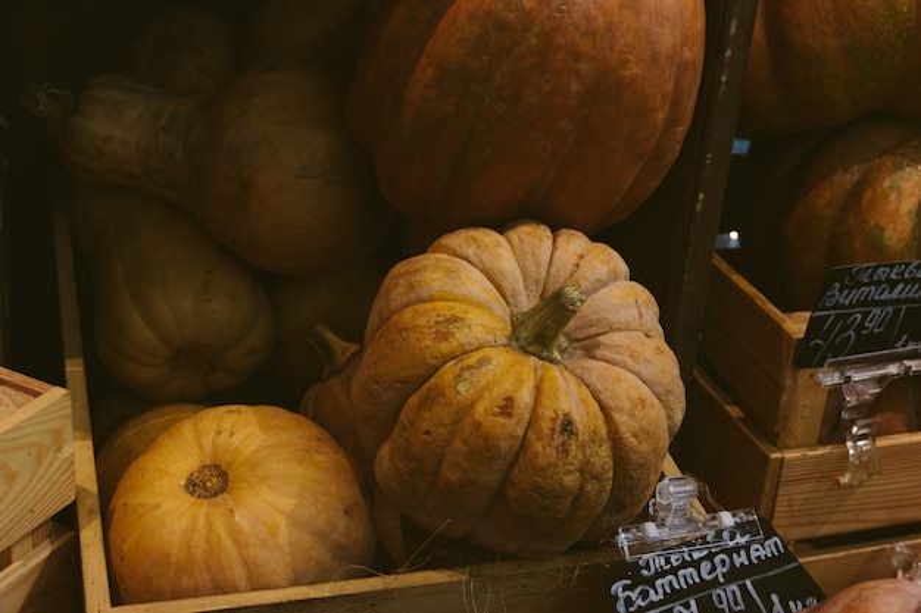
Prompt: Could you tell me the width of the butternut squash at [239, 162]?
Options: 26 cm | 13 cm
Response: 13 cm

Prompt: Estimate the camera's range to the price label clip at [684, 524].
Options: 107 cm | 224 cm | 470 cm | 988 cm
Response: 107 cm

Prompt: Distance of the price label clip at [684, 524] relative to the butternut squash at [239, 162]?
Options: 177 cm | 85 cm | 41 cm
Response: 41 cm

